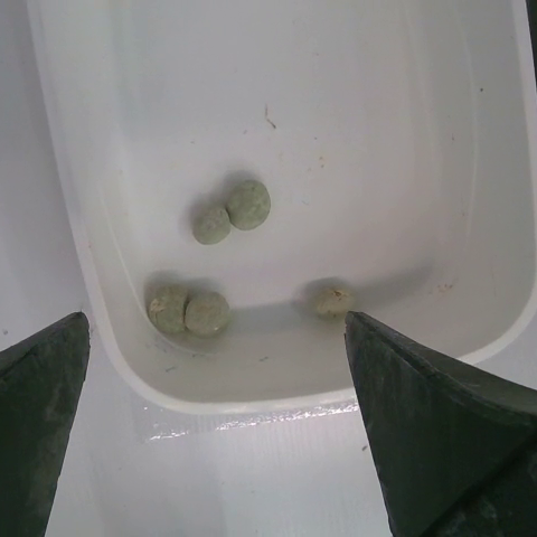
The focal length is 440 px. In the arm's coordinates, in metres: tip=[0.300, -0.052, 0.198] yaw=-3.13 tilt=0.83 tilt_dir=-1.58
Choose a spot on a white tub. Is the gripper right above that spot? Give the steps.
White tub: pixel (382, 116)
Going straight down, the gripper lands at: (215, 282)
Offset right in the picture ≈ 0.126 m
Offset up in the picture ≈ 0.124 m
Picture right, in the arm's axes = (cos(yaw), sin(yaw)) = (cos(-3.13), sin(-3.13)) = (-1.000, -0.012)
Picture up, in the arm's axes = (-sin(yaw), cos(yaw)) = (0.012, -1.000)
Move = offset right * picture right + offset up * picture up = 0.126 * (-1.000, -0.012) + 0.124 * (0.012, -1.000) = (-0.125, -0.126) m
Target = tip + move = (0.300, -0.052) + (-0.125, -0.126) = (0.175, -0.178) m
Distance to move = sqrt((-0.125)^2 + (-0.126)^2) = 0.177 m
Lined up (within 0.02 m)? 0.177 >= 0.02, so no
